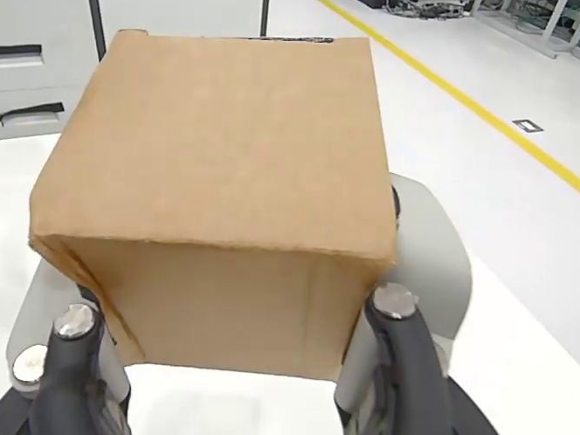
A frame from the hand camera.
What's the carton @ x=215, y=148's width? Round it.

~8 cm

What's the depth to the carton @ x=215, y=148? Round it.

~10 cm

